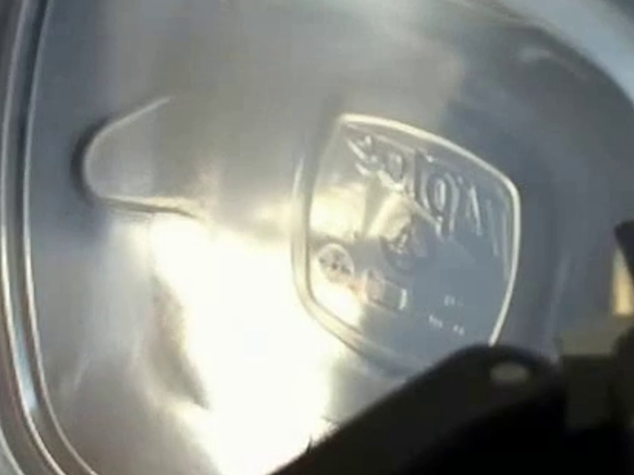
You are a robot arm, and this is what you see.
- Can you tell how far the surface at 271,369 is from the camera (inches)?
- The surface at 271,369 appears at a camera distance of 9 in.
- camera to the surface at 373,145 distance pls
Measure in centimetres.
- The z-distance from the camera to the surface at 373,145 is 22 cm.
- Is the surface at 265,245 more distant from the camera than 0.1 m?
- yep
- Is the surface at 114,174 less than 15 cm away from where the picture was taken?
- nope
